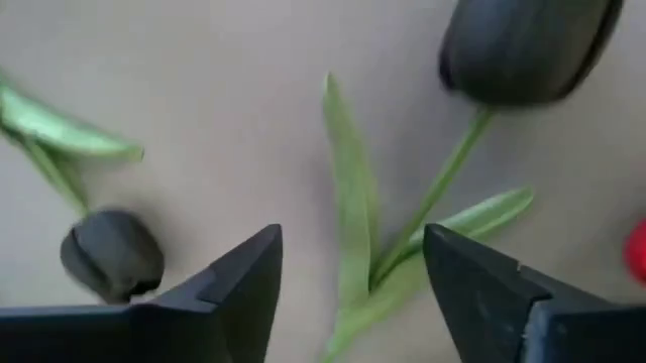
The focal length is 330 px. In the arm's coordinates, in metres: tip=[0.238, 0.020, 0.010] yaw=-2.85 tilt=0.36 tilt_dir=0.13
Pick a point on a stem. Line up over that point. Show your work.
Stem: at (387, 263)
Spot straight below the gripper: (373, 217)
Offset right in the image: about 0.006 m
Offset up in the image: about -0.018 m
Image right, in the arm's axes = (cos(yaw), sin(yaw)) = (cos(-2.85), sin(-2.85)) = (-0.958, -0.287)
Image up, in the arm's axes = (-sin(yaw), cos(yaw)) = (0.287, -0.958)
Move = offset right * image right + offset up * image up = 0.006 * (-0.958, -0.287) + (-0.018) * (0.287, -0.958) = (-0.011, 0.016) m
Target = tip + move = (0.238, 0.020) + (-0.011, 0.016) = (0.227, 0.036) m
Length of the move = sqrt((-0.011)^2 + 0.016^2) = 0.019 m
Lined up already (within 0.02 m)? 0.019 < 0.02, so yes
